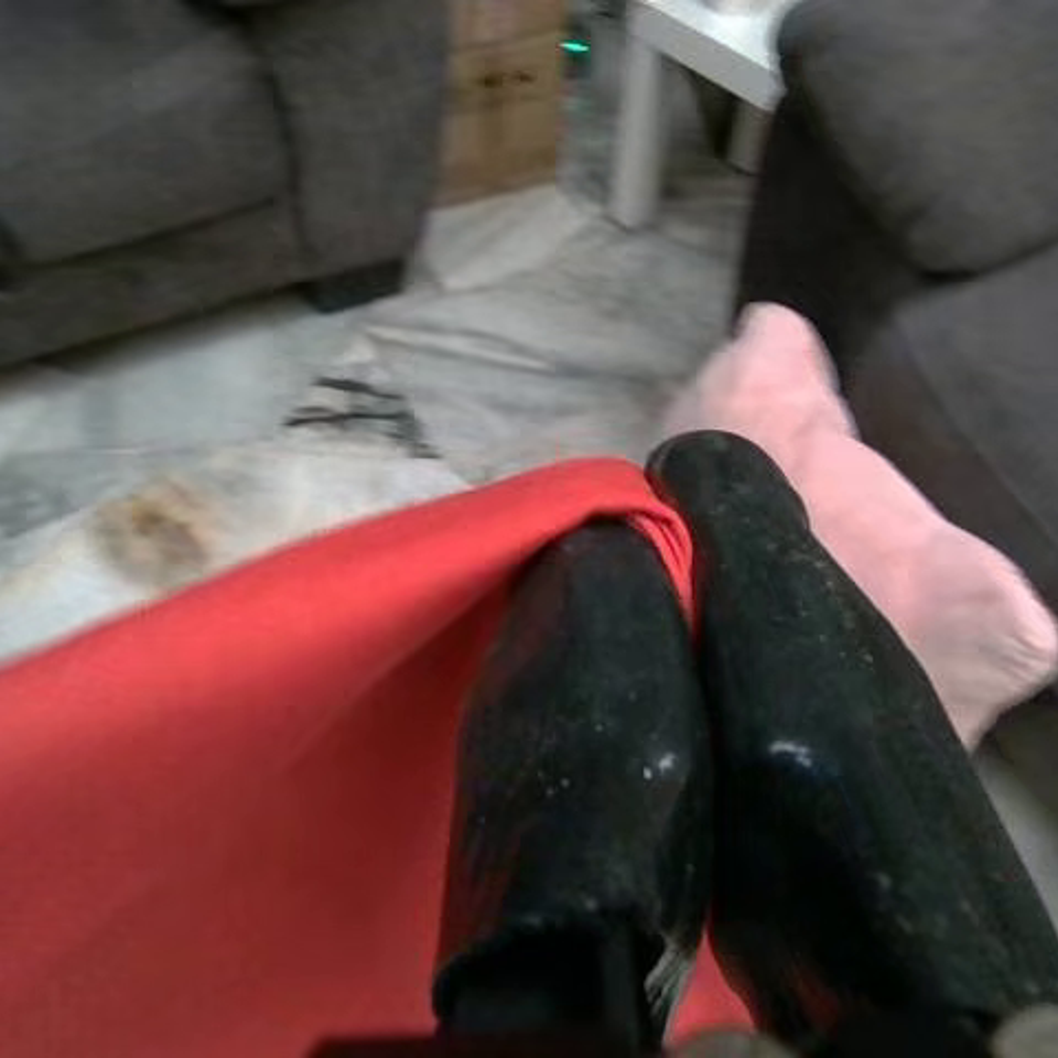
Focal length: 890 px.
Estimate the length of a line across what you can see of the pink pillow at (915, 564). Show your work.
True span ≈ 38.6 cm
Opposite edges: (715, 356), (1036, 689)
Apparent span = √((1036 − 715)² + (689 − 356)²) = 463 px
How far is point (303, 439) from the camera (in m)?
1.107
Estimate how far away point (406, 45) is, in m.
0.979
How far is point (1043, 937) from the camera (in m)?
0.068
